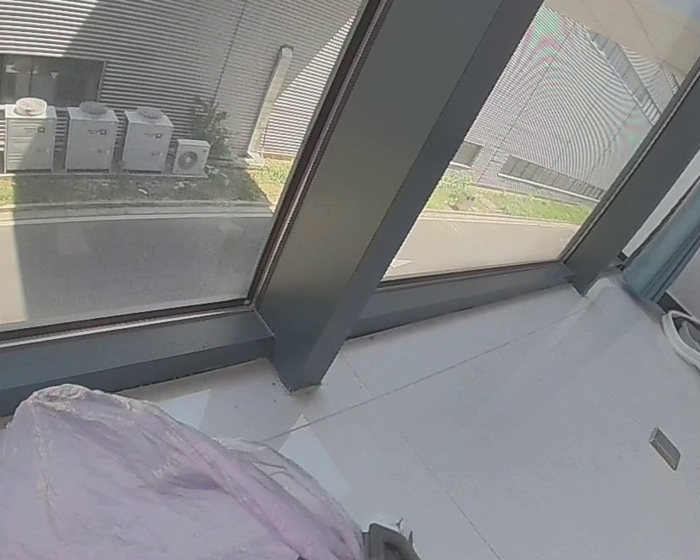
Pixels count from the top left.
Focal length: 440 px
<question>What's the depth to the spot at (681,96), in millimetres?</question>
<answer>1339</answer>
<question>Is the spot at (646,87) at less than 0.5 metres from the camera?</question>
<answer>No.</answer>
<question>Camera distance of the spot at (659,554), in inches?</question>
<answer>28.0</answer>
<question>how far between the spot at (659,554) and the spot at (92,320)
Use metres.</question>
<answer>1.155</answer>
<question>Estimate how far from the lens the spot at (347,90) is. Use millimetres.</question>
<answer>519</answer>
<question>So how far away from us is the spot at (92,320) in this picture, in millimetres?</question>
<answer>544</answer>
